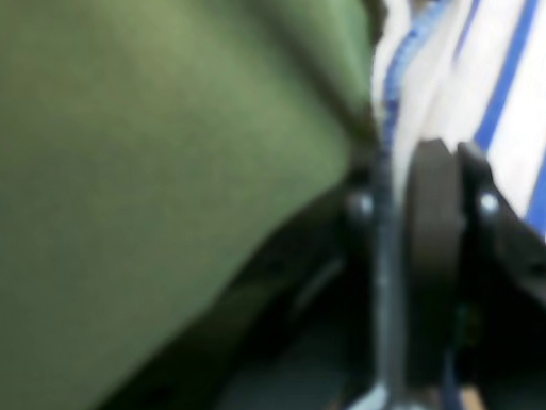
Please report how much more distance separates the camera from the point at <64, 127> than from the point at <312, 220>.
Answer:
59 millimetres
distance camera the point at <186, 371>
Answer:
69 millimetres
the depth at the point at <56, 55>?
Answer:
163 millimetres
